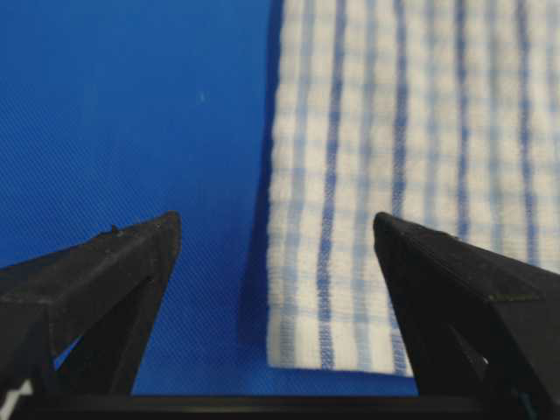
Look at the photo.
Taking 130 mm as the threshold, is the point at column 246, row 263 beyond it from the camera?
Answer: Yes.
Check: the point at column 243, row 213 nearer than 400 mm to camera?
Answer: Yes.
Between the point at column 456, row 390 and the point at column 32, row 21, what's the distance? Answer in millimetres.
Answer: 207
